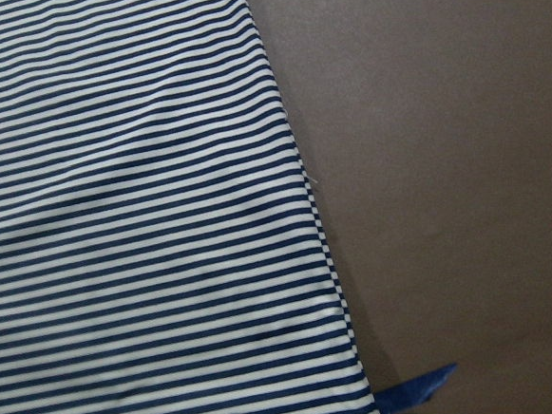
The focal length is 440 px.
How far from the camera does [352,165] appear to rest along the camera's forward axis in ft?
0.692

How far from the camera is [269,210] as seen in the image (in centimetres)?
20.5

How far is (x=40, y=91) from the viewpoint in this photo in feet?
0.778

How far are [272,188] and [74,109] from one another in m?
0.116

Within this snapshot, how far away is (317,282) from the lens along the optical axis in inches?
7.69

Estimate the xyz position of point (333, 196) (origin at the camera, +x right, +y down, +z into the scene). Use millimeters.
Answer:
(27, -5, 209)

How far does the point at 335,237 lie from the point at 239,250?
1.78 inches

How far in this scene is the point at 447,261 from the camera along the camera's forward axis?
7.70 inches

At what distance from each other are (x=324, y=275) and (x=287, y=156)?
2.32 inches

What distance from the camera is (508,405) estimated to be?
0.180 m

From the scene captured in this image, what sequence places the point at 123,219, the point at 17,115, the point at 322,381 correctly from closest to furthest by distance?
the point at 322,381 → the point at 123,219 → the point at 17,115

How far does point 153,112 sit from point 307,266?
111mm

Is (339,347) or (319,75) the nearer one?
(339,347)

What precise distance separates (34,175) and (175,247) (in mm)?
87

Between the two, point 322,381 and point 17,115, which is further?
point 17,115

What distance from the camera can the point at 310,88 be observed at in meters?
0.223

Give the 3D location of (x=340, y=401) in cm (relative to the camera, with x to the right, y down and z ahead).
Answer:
(2.7, 8.0, 18.2)

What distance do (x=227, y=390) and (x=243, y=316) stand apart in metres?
0.032

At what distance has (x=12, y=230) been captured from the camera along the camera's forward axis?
22.1 cm

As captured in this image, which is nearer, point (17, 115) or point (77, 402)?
point (77, 402)

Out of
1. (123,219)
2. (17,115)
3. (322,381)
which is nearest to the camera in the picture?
(322,381)

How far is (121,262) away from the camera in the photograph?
21.3cm

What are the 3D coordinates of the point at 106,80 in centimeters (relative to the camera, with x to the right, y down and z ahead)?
(-9.0, -6.8, 23.6)
